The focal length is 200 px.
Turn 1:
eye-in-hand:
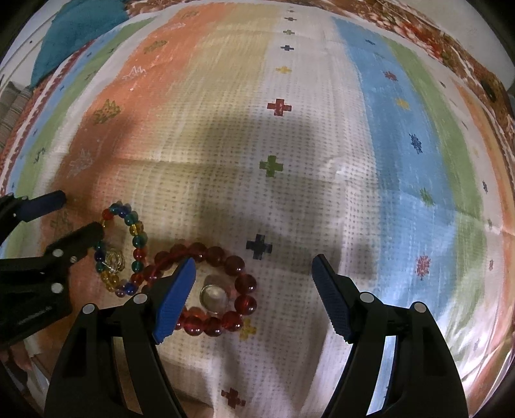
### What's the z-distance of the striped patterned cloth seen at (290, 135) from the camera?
Its depth is about 14.4cm.

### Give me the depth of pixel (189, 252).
It's roughly 12.2cm from the lens.

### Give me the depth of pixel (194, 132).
Approximately 14.7cm.

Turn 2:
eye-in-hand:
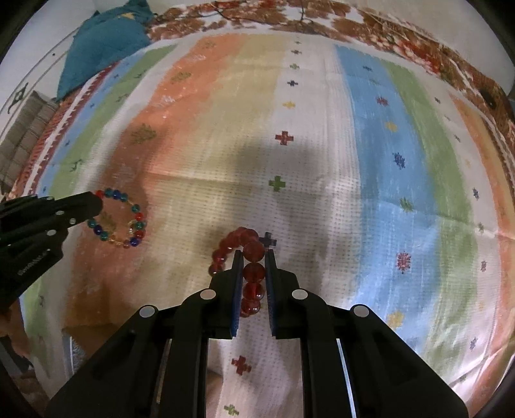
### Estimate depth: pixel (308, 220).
About 17.4cm from the camera.

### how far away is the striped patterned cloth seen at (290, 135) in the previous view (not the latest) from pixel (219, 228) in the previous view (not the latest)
~8.7cm

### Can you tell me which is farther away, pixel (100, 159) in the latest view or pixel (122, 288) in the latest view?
Pixel (100, 159) in the latest view is farther.

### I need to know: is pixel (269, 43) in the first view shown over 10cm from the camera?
yes

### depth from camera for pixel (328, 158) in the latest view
Roughly 19.5cm.

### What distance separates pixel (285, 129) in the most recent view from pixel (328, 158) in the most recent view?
It comes to 6.1cm.

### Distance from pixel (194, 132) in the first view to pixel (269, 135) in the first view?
approx 6.1cm

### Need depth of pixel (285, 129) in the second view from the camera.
21.4cm from the camera.

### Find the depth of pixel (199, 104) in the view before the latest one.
15.5cm from the camera.

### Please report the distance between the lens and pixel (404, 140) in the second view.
That's 20.1cm.

